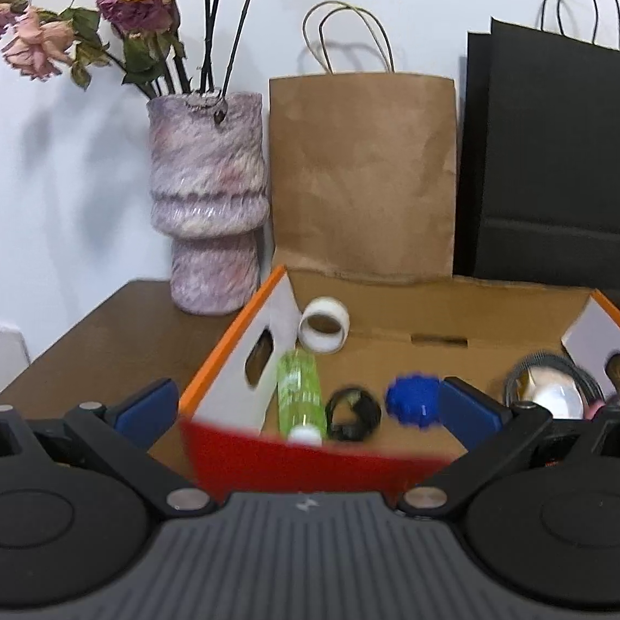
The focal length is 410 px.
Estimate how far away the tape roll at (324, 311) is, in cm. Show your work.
True span: about 5.3 cm
Edge pixels: (323, 298), (323, 354)
Span in the image = 354 - 298 = 56 px
Depth = focal length * true span / span in the image = 410 * 5.3 / 56 = 38.8 cm
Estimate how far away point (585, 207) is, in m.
0.343
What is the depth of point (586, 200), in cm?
34.0
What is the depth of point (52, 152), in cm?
52.6
